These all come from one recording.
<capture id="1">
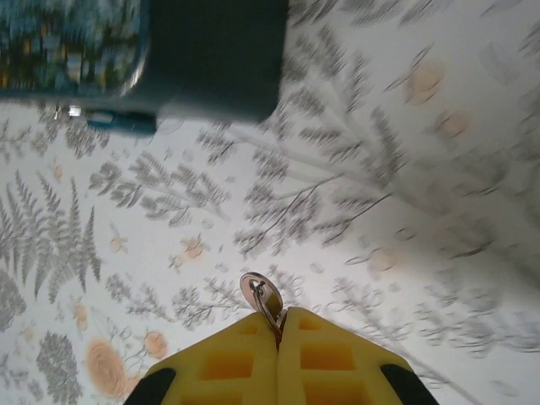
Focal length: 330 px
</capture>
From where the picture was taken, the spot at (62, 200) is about 23 cm away.
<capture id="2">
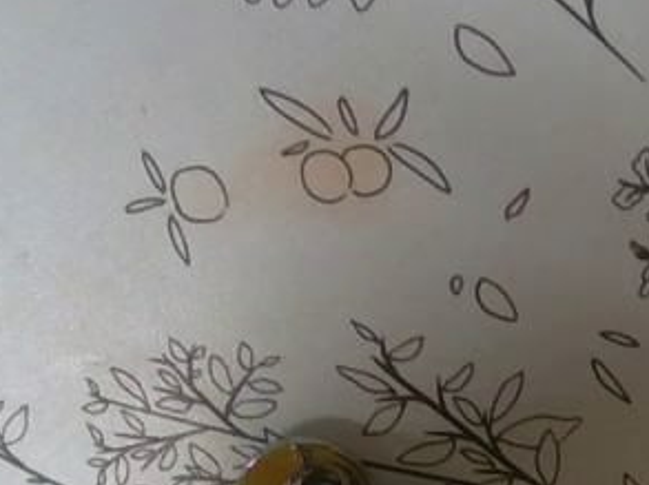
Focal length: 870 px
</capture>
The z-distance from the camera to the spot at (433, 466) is 9 cm.
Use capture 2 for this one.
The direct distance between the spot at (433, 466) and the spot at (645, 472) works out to 2 cm.
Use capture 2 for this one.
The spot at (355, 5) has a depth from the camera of 8 cm.
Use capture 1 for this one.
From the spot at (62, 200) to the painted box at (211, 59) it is 19 cm.
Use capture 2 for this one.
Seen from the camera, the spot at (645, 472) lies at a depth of 8 cm.
